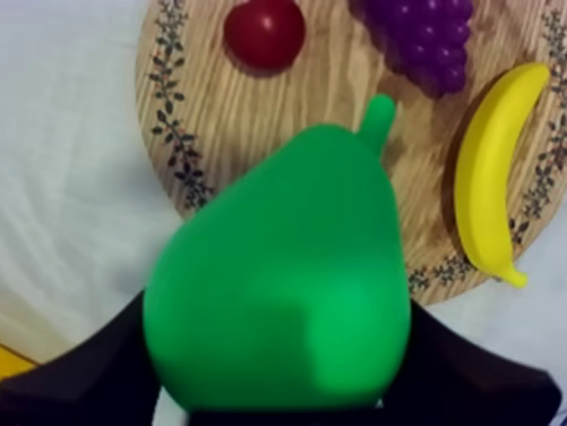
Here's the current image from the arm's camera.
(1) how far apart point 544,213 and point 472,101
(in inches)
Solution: About 4.0 inches
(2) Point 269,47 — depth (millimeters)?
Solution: About 242 millimeters
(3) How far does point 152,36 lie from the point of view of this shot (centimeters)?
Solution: About 27.1 centimeters
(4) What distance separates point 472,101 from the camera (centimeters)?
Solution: About 27.9 centimeters
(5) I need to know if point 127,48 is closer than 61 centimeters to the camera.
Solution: Yes
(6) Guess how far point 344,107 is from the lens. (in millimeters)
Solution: About 288 millimeters
